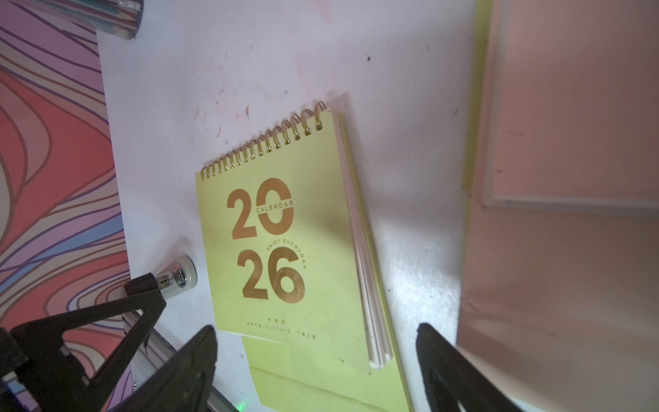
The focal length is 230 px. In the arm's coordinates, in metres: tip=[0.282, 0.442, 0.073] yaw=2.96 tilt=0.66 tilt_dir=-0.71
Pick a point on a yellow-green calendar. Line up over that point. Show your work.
Yellow-green calendar: pixel (278, 231)
Going straight down, the gripper lands at: (363, 291)
Offset right in the image ≈ -0.062 m
Offset up in the image ≈ 0.024 m
Image right, in the arm's axes = (cos(yaw), sin(yaw)) = (cos(2.96), sin(2.96)) = (-0.984, 0.181)
Image up, in the arm's axes = (-sin(yaw), cos(yaw)) = (-0.181, -0.984)
Move = offset right × image right + offset up × image up = -0.062 × (-0.984, 0.181) + 0.024 × (-0.181, -0.984) = (0.057, -0.035) m
New position = tip + move = (0.282, 0.442) + (0.057, -0.035) = (0.339, 0.407) m
Length of the move = √(0.057² + (-0.035)²) = 0.067 m
Lined up to begin with (within 0.02 m)? 0.067 ≥ 0.02, so no
